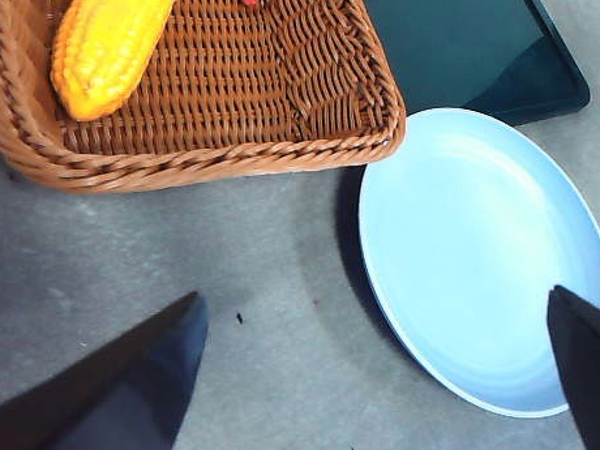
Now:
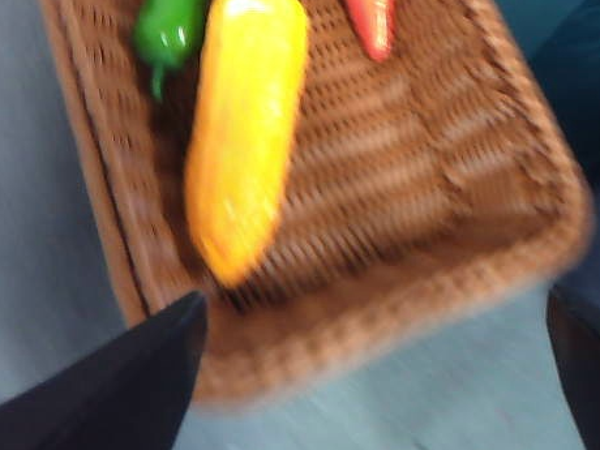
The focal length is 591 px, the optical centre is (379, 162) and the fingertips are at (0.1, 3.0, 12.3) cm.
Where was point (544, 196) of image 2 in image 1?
[375, 115]
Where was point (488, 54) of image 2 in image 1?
[344, 6]
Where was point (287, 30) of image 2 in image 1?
out of view
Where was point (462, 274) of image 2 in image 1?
[301, 148]
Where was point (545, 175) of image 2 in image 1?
[377, 98]
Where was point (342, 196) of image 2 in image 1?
[201, 99]
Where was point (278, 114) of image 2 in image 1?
out of view
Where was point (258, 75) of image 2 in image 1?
out of view
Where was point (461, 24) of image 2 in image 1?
out of view
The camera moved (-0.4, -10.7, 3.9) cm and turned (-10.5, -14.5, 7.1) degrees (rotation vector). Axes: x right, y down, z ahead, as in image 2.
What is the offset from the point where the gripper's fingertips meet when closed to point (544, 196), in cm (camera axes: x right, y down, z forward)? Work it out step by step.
In image 1: (375, 115)
Lens distortion: small
With the camera's turn undone = (375, 115) rotated by (10.5, 14.5, -7.1) degrees = (517, -9)
Parallax in y = -9 - 196 = -205 px
Pixels from centre = -9 - 162 = -171 px
Depth = (focal length · move down - pixels from centre · move ahead) / parallax = (591 · (-10.7) - (-171) · 3.9) / (-205) = (-6323.7 - (-666.9)) / (-205) = -5656.8 / (-205) = 27.6 cm
Right of the camera = (x - centre x) · depth / focal length = (544 - 379) · 27.6 / 591 = 7.7 cm
Down from the camera = (y - centre y) · depth / focal length = (196 - 162) · 27.6 / 591 = 1.6 cm
Offset = (right, down, depth) - fingertips = (7.7, 1.6, 27.6) - (0.1, 3.0, 12.3) = (7.6, -1.4, 15.3) cm
Would closing now pinch that exact spot? no
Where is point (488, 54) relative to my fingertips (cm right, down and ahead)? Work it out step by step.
In image 1: (344, 6)
Lens distortion: small
With the camera's turn undone = (344, 6) rotated by (10.5, 14.5, -7.1) degrees = (470, -124)
Parallax in y = -124 - 54 = -178 px
Pixels from centre = -124 - 162 = -286 px
Depth = (focal length · move down - pixels from centre · move ahead) / parallax = (591 · (-10.7) - (-286) · 3.9) / (-178) = (-6323.7 - (-1115.4)) / (-178) = -5208.3 / (-178) = 29.3 cm
Right of the camera = (x - centre x) · depth / focal length = (488 - 379) · 29.3 / 591 = 5.4 cm
Down from the camera = (y - centre y) · depth / focal length = (54 - 162) · 29.3 / 591 = -5.4 cm
Offset = (right, down, depth) - fingertips = (5.4, -5.4, 29.3) - (0.1, 3.0, 12.3) = (5.3, -8.4, 17.0) cm
Would closing now pinch that exact spot? no
